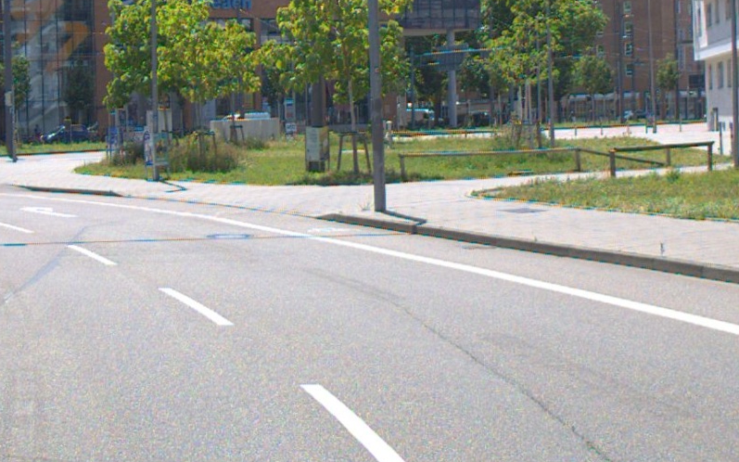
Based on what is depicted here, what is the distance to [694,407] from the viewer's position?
8.45m

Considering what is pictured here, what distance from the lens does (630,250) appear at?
17.7m

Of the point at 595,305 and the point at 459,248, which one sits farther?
the point at 459,248

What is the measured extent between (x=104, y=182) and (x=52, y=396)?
35216 millimetres

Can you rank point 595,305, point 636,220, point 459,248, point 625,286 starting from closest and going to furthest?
point 595,305
point 625,286
point 459,248
point 636,220

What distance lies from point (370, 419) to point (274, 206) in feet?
71.8

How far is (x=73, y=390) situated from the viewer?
912cm

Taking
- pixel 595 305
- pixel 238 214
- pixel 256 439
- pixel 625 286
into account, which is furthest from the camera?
pixel 238 214

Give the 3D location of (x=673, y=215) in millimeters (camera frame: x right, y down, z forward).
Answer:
(4285, -215, 21523)

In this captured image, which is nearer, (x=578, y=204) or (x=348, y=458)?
(x=348, y=458)

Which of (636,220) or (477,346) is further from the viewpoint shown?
(636,220)

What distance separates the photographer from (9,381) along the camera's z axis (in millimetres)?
9335

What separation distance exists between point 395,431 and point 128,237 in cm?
1494

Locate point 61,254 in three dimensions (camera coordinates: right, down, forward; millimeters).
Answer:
(-4048, 302, 19565)

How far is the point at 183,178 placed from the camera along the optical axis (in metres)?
41.7

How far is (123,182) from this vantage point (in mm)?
43317

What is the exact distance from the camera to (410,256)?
1889 cm

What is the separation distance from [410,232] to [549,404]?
47.1ft

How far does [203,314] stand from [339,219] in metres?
12.9

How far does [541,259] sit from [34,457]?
11.7 m

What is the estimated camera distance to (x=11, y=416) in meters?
8.26

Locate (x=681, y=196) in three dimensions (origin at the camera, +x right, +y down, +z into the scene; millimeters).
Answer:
(5261, -572, 25740)

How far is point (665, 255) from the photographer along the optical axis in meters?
16.7
